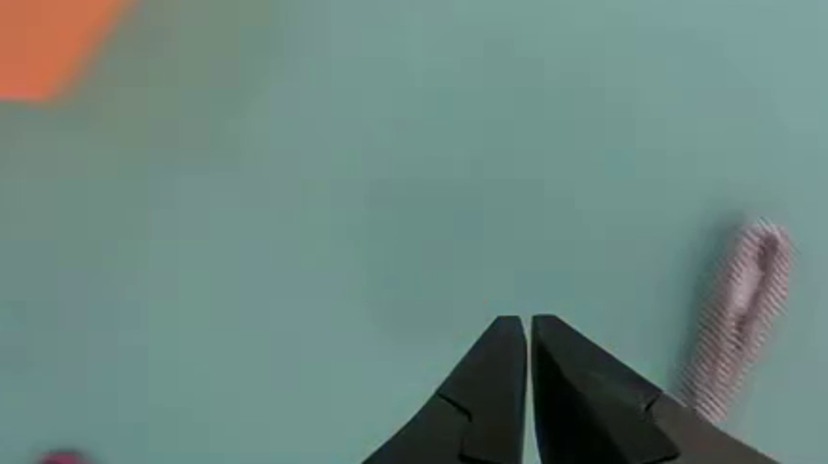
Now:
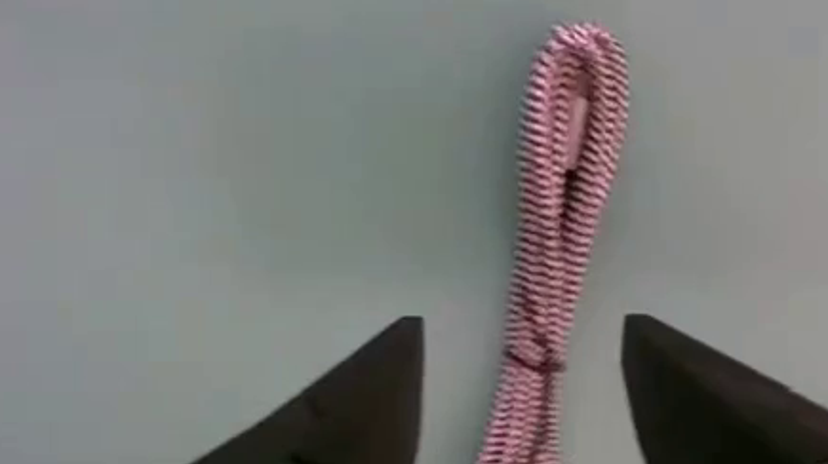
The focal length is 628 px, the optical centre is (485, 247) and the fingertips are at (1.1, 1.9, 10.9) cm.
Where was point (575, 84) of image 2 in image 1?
[759, 260]
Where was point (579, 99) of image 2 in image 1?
[758, 270]
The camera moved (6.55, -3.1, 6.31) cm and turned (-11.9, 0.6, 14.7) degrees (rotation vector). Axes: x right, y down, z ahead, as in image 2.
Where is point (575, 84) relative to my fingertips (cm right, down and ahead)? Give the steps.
In image 1: (759, 260)
Lens distortion: small
With the camera's turn undone = (759, 260) rotated by (11.9, -0.6, -14.7) degrees = (736, 58)
Parallax in x = 736 - 575 = 161 px
Pixels from centre = 736 - 485 = 251 px
Depth = (focal length * move right - pixels from centre * move ahead) / parallax = (628 * 6.55 - 251 * 6.31) / 161 = (4113.4 - 1583.81) / 161 = 2529.59 / 161 = 15.7 cm
Right of the camera = (x - centre x) * depth / focal length = (575 - 485) * 15.7 / 628 = 2.2 cm
Down from the camera = (y - centre y) * depth / focal length = (84 - 247) * 15.7 / 628 = -4.1 cm
From the fingertips = (right, down, depth) - fingertips = (2.2, -4.1, 15.7) - (1.1, 1.9, 10.9) = (1.1, -6.0, 4.8) cm
If I closed now, would that point be between the fingertips? no
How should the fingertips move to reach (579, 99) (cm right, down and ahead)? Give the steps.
In image 1: (758, 270)
Lens distortion: small
With the camera's turn undone = (758, 270) rotated by (11.9, -0.6, -14.7) degrees = (737, 69)
Parallax in x = 737 - 579 = 158 px
Pixels from centre = 737 - 485 = 252 px
Depth = (focal length * move right - pixels from centre * move ahead) / parallax = (628 * 6.55 - 252 * 6.31) / 158 = (4113.4 - 1590.12) / 158 = 2523.28 / 158 = 16.0 cm
Right of the camera = (x - centre x) * depth / focal length = (579 - 485) * 16.0 / 628 = 2.4 cm
Down from the camera = (y - centre y) * depth / focal length = (99 - 247) * 16.0 / 628 = -3.8 cm
From the fingertips = (right, down, depth) - fingertips = (2.4, -3.8, 16.0) - (1.1, 1.9, 10.9) = (1.3, -5.7, 5.1) cm
If I closed now, would that point be between the fingertips? no
